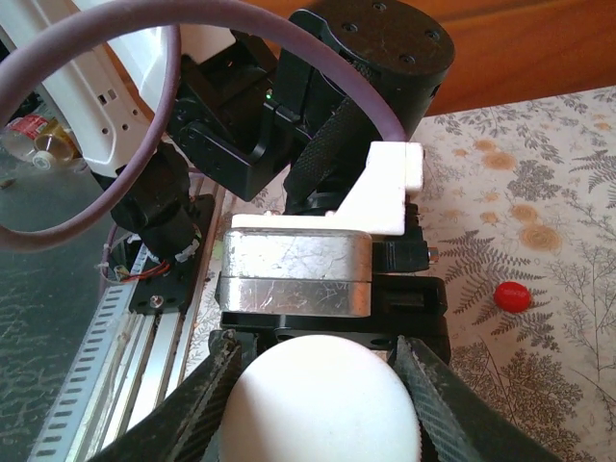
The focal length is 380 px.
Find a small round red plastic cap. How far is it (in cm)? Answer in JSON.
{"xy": [512, 297], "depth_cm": 35.1}
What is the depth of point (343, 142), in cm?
16.7
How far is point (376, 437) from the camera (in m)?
0.07
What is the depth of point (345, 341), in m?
0.08
